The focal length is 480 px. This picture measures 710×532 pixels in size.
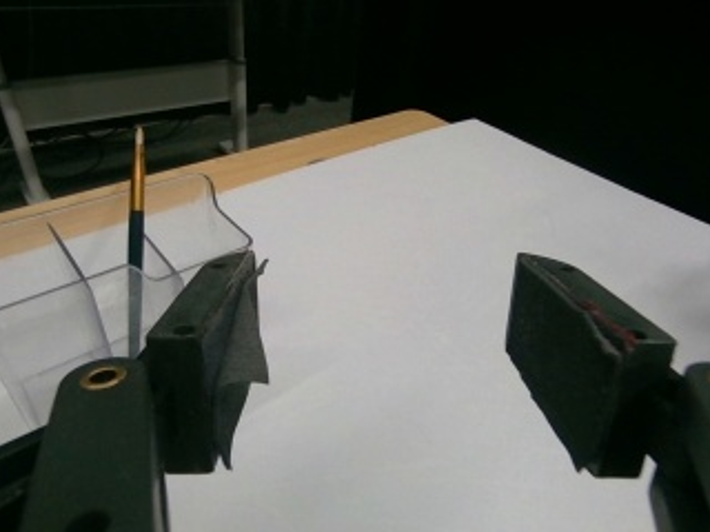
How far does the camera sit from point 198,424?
0.072 m

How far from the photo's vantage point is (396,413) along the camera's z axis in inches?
11.28

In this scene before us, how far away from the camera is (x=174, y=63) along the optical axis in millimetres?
1904

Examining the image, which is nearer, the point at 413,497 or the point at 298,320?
the point at 413,497

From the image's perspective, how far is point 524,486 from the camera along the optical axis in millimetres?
260

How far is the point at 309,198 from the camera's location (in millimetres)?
465

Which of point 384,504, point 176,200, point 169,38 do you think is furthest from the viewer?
point 169,38

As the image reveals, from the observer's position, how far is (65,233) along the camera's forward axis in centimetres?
24.1

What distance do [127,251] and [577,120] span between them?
870 millimetres

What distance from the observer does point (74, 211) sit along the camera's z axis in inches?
9.41

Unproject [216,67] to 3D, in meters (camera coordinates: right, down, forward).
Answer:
(-0.501, -0.716, 1.715)

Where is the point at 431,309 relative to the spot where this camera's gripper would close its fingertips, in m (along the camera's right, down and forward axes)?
(0.051, 0.025, 0.248)

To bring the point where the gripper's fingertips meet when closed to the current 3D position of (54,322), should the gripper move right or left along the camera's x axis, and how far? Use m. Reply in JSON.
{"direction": "left", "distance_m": 0.134}

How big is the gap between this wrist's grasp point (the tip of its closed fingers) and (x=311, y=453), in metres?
0.175

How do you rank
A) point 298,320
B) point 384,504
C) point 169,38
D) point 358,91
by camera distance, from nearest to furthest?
point 384,504, point 298,320, point 358,91, point 169,38

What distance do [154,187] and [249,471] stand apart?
161 millimetres

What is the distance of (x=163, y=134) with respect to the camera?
6.788ft

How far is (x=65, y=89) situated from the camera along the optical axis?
1455mm

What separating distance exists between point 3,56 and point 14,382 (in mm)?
1846

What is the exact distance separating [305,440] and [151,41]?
6.423ft

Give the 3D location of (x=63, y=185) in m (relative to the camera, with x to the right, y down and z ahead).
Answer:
(-1.036, -0.287, 1.665)

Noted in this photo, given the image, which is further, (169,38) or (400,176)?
(169,38)

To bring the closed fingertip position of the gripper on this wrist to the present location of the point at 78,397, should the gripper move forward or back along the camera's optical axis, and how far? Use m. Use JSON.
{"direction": "back", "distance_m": 0.053}

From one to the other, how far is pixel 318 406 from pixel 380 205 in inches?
9.43

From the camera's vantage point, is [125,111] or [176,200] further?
[125,111]

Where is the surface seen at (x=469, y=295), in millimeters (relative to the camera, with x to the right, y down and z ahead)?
(89, 23, 379)

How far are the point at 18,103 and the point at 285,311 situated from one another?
151.7cm
